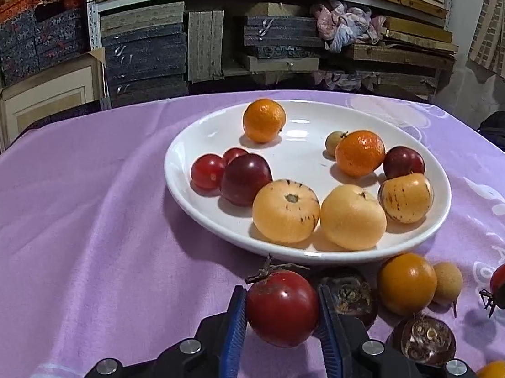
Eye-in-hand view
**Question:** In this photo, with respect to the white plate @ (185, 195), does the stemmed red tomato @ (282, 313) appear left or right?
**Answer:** Right.

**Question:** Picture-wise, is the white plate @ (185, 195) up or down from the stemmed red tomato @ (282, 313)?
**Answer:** Up.

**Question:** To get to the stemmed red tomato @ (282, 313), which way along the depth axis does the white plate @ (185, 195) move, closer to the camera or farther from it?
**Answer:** Closer.

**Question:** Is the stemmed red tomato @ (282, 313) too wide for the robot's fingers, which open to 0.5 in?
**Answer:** Yes.

